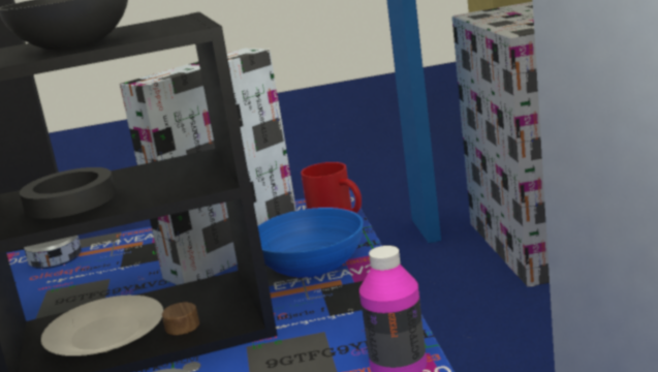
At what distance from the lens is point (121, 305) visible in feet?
3.502

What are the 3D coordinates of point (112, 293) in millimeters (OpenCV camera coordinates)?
(-306, 152, 1165)

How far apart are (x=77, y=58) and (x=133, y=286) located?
1.436ft

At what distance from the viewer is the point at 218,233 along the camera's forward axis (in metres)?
1.172

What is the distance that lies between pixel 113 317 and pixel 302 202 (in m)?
0.454

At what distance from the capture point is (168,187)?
3.150 ft

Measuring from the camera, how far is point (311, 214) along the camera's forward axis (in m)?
1.214

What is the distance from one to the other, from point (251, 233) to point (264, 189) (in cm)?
28.2

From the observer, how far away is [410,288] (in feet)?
2.768

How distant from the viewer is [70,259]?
1.300 meters

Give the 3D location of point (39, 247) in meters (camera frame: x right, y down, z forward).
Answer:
(-0.451, 0.096, 1.283)

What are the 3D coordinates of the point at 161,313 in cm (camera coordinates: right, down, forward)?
(-20.6, 15.7, 101.7)

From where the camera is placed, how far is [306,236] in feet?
3.972

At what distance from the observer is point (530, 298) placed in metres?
2.403

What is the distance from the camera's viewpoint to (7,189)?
2.426 meters
